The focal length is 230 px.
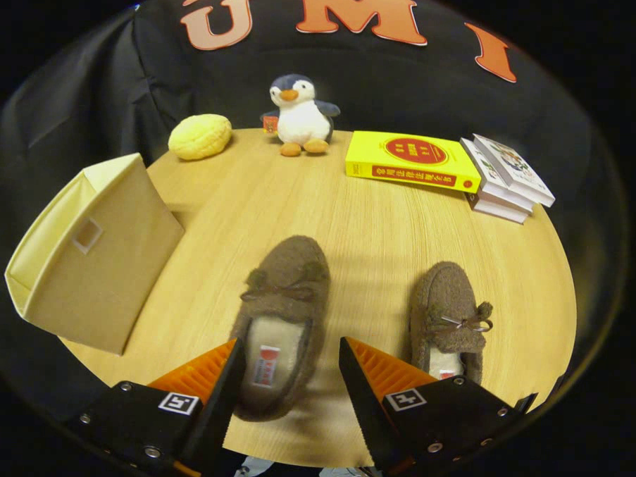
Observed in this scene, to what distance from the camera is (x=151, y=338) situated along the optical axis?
0.707 ft

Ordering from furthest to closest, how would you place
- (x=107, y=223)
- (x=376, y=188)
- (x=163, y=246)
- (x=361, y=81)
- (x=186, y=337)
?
(x=361, y=81) → (x=376, y=188) → (x=163, y=246) → (x=186, y=337) → (x=107, y=223)

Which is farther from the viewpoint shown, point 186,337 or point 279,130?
point 279,130

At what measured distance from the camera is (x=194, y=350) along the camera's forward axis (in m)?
0.21

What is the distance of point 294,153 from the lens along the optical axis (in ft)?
1.45

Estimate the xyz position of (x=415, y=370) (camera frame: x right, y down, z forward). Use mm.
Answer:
(53, 75, 93)

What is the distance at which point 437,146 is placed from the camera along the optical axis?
0.38 metres

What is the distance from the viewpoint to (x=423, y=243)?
0.998 ft

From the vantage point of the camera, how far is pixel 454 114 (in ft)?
1.51

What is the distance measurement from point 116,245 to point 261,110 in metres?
0.67

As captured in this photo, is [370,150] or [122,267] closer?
[122,267]

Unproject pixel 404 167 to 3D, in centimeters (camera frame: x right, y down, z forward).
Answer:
(14.3, -13.2, 34.3)

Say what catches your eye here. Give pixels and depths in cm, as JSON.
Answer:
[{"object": "box", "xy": [95, 258], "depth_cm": 16.1}]

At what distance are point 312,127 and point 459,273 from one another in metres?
0.39

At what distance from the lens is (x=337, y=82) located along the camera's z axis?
1.629ft

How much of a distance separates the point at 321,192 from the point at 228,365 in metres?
0.33

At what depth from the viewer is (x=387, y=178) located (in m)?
0.37

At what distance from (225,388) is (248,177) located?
1.368 feet
